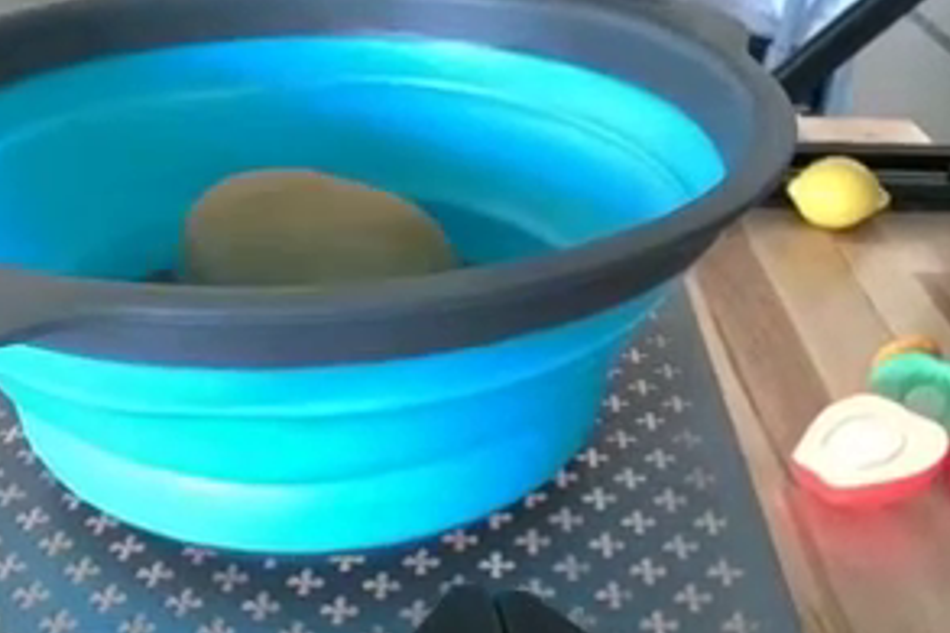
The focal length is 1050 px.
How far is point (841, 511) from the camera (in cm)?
47.8
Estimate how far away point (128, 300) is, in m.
0.153
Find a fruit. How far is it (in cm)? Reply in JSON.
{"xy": [873, 449], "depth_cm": 46.8}
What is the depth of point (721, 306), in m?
0.642
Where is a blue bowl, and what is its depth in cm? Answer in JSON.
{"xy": [290, 420], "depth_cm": 18.3}
